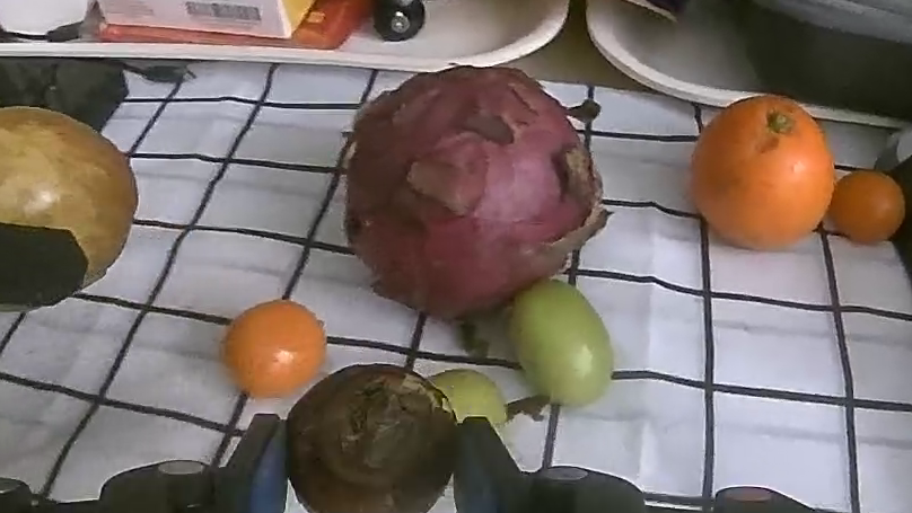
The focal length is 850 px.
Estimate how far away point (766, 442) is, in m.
0.223
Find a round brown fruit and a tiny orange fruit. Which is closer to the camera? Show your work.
Round brown fruit: pixel (27, 167), depth ≈ 18.4 cm
Tiny orange fruit: pixel (271, 355), depth ≈ 24.3 cm
Comparison: 18.4 < 24.3
Answer: round brown fruit
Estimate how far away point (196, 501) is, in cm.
9.8
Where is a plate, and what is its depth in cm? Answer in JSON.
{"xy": [509, 9], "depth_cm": 39.6}
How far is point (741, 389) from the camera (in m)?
0.237
